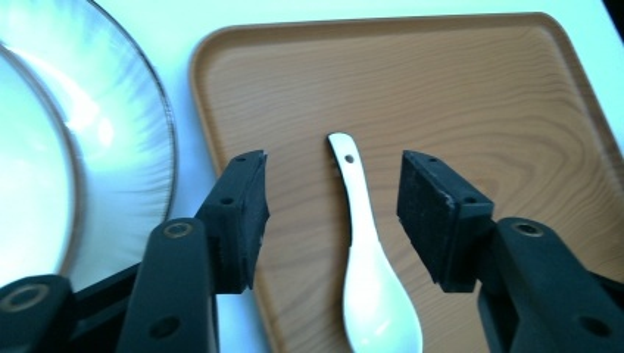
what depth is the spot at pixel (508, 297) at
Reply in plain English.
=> Along the camera's viewing axis, the spot at pixel (508, 297) is 6.7 cm out.
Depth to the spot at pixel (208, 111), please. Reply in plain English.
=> The estimated depth of the spot at pixel (208, 111) from the camera is 17.0 cm.
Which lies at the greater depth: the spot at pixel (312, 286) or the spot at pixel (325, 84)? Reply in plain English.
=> Of the spot at pixel (312, 286) and the spot at pixel (325, 84), the one sitting further away is the spot at pixel (325, 84).
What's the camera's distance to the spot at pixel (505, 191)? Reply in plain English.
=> The spot at pixel (505, 191) lies at roughly 24.9 cm from the camera.
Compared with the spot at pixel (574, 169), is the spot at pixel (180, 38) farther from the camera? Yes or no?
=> no
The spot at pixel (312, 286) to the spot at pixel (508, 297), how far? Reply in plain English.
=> The spot at pixel (312, 286) and the spot at pixel (508, 297) are 11.6 cm apart.
